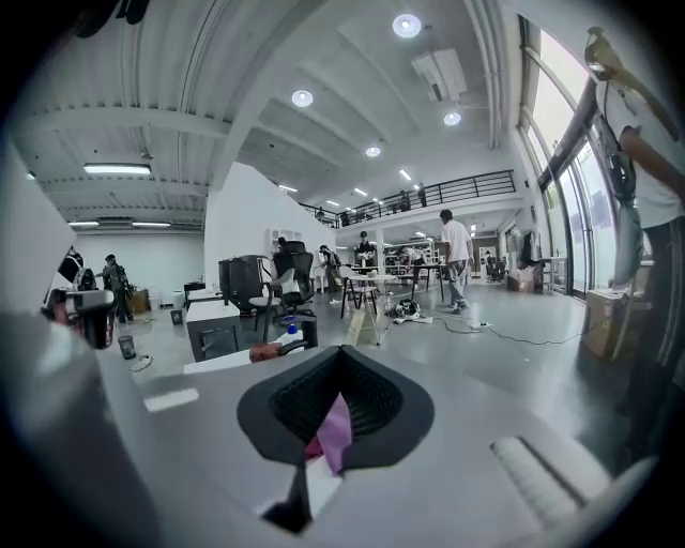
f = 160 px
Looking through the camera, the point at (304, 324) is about 40 centimeters away.
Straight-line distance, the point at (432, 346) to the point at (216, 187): 393 centimeters.
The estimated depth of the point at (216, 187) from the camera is 232 centimeters.
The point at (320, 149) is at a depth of 590 centimeters.
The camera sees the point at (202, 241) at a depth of 430 centimeters.
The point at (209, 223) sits 237 centimeters from the camera.
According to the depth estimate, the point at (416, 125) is 412 centimeters from the camera.
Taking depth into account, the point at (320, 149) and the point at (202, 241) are 573 centimeters apart.
